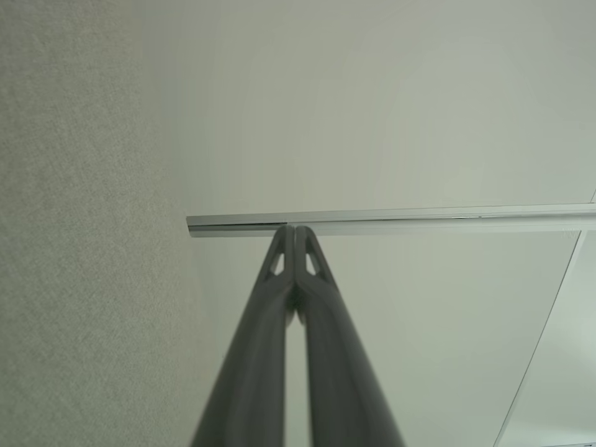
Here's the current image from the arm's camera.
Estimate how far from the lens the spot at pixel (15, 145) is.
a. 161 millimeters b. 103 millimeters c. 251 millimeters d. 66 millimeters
a

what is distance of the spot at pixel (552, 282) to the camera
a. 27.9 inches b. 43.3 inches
a

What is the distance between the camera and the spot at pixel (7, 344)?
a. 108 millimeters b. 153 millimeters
b

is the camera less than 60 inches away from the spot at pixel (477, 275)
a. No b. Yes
b

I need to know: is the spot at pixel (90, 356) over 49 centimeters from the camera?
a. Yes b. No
b

